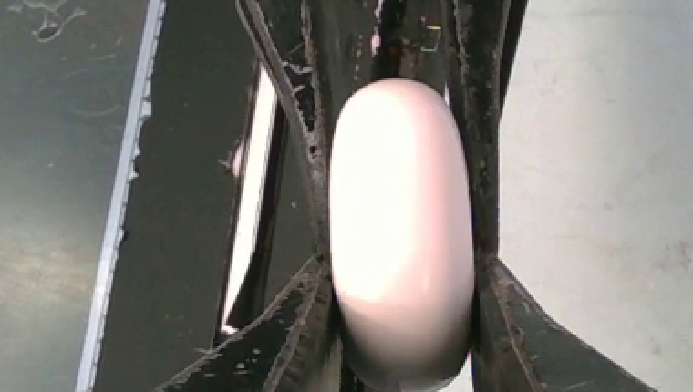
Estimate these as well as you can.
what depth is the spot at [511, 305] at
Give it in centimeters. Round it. It's 11 cm away.
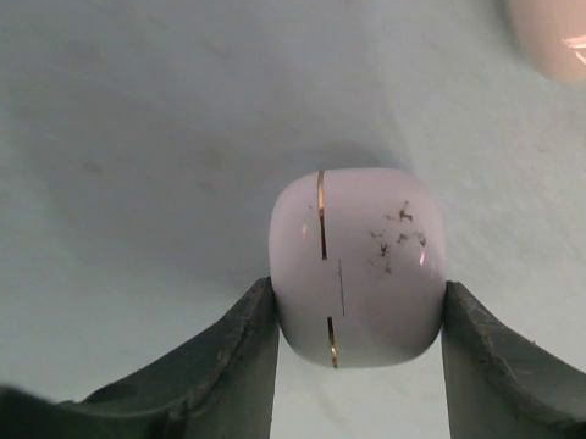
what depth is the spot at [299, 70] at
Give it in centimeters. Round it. It's 14 cm away.
